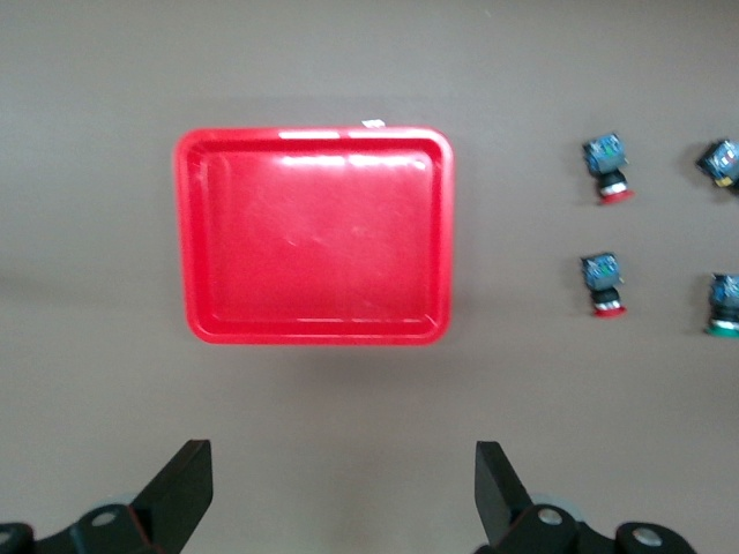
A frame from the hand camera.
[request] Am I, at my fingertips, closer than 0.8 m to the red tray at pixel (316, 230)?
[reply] yes
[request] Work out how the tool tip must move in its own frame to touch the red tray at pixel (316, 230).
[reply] left by 0.062 m, then up by 0.092 m, then forward by 0.413 m
